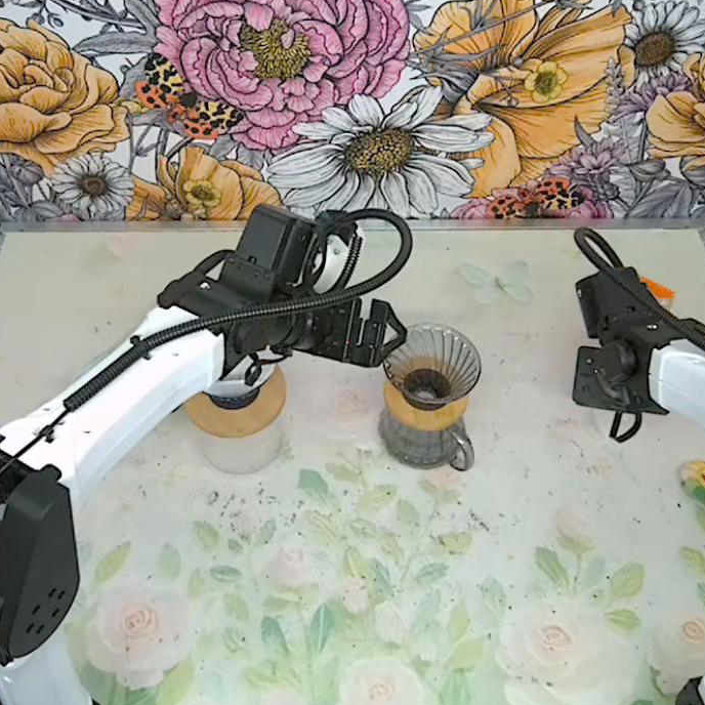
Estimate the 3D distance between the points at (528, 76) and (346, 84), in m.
0.25
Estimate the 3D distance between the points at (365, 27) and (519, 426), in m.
0.56
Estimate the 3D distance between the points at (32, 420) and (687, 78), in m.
0.98
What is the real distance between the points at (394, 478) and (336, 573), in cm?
13.8
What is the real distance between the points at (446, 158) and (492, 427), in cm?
42.0
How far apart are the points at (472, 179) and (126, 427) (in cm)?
81.5
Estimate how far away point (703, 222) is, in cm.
127.3
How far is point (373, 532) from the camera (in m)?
0.92
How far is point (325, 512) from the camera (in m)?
0.93
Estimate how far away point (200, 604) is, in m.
0.86
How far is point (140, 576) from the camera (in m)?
0.89
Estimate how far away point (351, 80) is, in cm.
107.7
